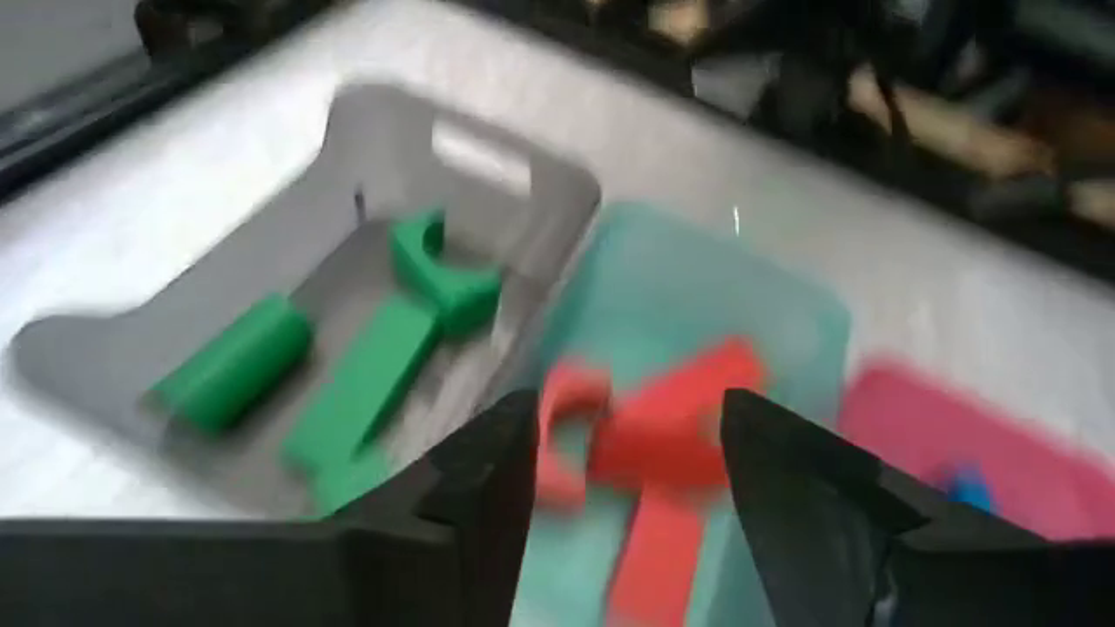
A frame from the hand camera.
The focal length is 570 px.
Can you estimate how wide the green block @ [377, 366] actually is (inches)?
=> 1.3 in
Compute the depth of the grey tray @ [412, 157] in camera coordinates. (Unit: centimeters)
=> 29.1 cm
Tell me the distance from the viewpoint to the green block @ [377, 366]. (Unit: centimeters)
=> 25.0 cm
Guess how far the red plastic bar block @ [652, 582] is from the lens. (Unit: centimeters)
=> 22.5 cm
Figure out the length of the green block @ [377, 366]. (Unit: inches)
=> 3.4 in
